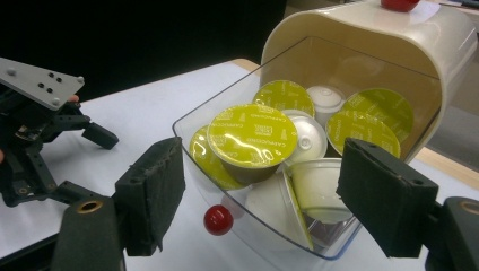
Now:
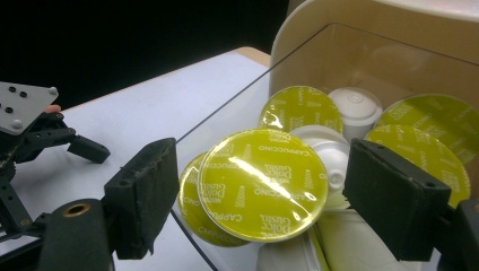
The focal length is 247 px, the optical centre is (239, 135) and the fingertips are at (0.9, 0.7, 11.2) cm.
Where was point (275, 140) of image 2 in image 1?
[262, 111]
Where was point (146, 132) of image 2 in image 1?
[149, 126]
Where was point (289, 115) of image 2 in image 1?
[274, 102]
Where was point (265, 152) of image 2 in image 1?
[255, 118]
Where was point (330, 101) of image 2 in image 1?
[306, 92]
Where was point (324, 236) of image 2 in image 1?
[295, 182]
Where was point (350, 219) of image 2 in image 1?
[313, 166]
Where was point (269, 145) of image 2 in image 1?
[258, 113]
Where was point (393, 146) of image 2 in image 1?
[349, 124]
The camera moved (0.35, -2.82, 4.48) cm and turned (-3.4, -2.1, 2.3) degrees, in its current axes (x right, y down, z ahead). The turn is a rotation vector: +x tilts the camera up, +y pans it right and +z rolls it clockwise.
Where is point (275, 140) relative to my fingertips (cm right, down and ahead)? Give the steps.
Match in image 1: (262, 111)
Lens distortion: small
Corrected for the turn = (262, 111) rotated by (3.4, 2.1, -2.3) degrees = (270, 95)
Shift in y = 95 − 140 = -45 px
Pixels from centre = 95 − 135 = -40 px
Depth = (focal length × move down − pixels from centre × move ahead) / shift = (247 × (-2.82) − (-40) × 4.48) / (-45) = (-696.54 − (-179.2)) / (-45) = -517.34 / (-45) = 11.5 cm
Right of the camera = (x − centre x) × depth / focal length = (275 − 239) × 11.5 / 247 = 1.7 cm
Down from the camera = (y − centre y) × depth / focal length = (140 − 135) × 11.5 / 247 = 0.2 cm
Offset = (right, down, depth) − fingertips = (1.7, 0.2, 11.5) − (0.9, 0.7, 11.2) = (0.8, -0.5, 0.3) cm
Between the fingers? yes
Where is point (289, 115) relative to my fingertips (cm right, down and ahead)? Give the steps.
Match in image 1: (274, 102)
Lens distortion: small
Corrected for the turn = (274, 102) rotated by (3.4, 2.1, -2.3) degrees = (282, 85)
Shift in y = 85 − 115 = -30 px
Pixels from centre = 85 − 135 = -50 px
Depth = (focal length × move down − pixels from centre × move ahead) / shift = (247 × (-2.82) − (-50) × 4.48) / (-30) = (-696.54 − (-224)) / (-30) = -472.54 / (-30) = 15.8 cm
Right of the camera = (x − centre x) × depth / focal length = (289 − 239) × 15.8 / 247 = 3.2 cm
Down from the camera = (y − centre y) × depth / focal length = (115 − 135) × 15.8 / 247 = -1.3 cm
Offset = (right, down, depth) − fingertips = (3.2, -1.3, 15.8) − (0.9, 0.7, 11.2) = (2.3, -2.0, 4.6) cm
Between the fingers? no
